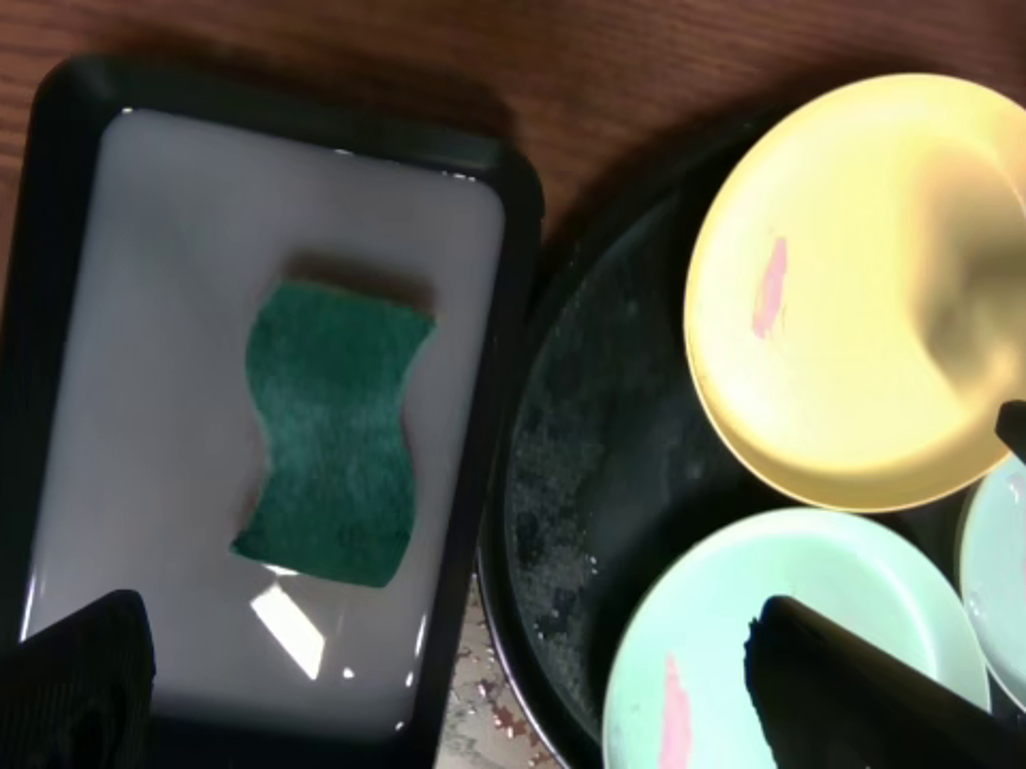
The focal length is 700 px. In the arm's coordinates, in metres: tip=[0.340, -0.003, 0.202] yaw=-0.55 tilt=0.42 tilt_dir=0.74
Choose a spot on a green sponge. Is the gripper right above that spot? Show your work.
Green sponge: at (334, 340)
Going straight down, the gripper lands at: (392, 445)
Error right in the picture ≈ -0.022 m
Error up in the picture ≈ 0.042 m
Picture right, in the arm's axes = (cos(yaw), sin(yaw)) = (cos(-0.55), sin(-0.55)) = (0.853, -0.523)
Picture up, in the arm's axes = (-sin(yaw), cos(yaw)) = (0.523, 0.853)
Move = error right × picture right + error up × picture up = -0.022 × (0.853, -0.523) + 0.042 × (0.523, 0.853) = (0.003, 0.047) m
Goal = tip + move = (0.340, -0.003) + (0.003, 0.047) = (0.343, 0.044) m
Distance to move = √(0.003² + 0.047²) = 0.047 m
Lined up (within 0.02 m)? 0.047 ≥ 0.02, so no
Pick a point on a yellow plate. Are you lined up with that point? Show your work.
Yellow plate: at (890, 295)
Going straight down, the gripper lands at: (392, 445)
Error right in the picture ≈ 0.227 m
Error up in the picture ≈ 0.066 m
Picture right, in the arm's axes = (cos(yaw), sin(yaw)) = (cos(-0.55), sin(-0.55)) = (0.853, -0.523)
Picture up, in the arm's axes = (-sin(yaw), cos(yaw)) = (0.523, 0.853)
Move = error right × picture right + error up × picture up = 0.227 × (0.853, -0.523) + 0.066 × (0.523, 0.853) = (0.228, -0.062) m
Goal = tip + move = (0.340, -0.003) + (0.228, -0.062) = (0.568, -0.065) m
Distance to move = √(0.228² + (-0.062)²) = 0.236 m
Lined up (within 0.02 m)? 0.236 ≥ 0.02, so no
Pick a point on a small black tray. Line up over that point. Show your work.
Small black tray: at (620, 477)
Going straight down, the gripper lands at: (392, 445)
Error right in the picture ≈ 0.105 m
Error up in the picture ≈ -0.018 m
Picture right, in the arm's axes = (cos(yaw), sin(yaw)) = (cos(-0.55), sin(-0.55)) = (0.853, -0.523)
Picture up, in the arm's axes = (-sin(yaw), cos(yaw)) = (0.523, 0.853)
Move = error right × picture right + error up × picture up = 0.105 × (0.853, -0.523) + (-0.018) × (0.523, 0.853) = (0.080, -0.070) m
Goal = tip + move = (0.340, -0.003) + (0.080, -0.070) = (0.420, -0.073) m
Distance to move = √(0.080² + (-0.070)²) = 0.106 m
Lined up before the move (within 0.02 m)? 0.106 ≥ 0.02, so no
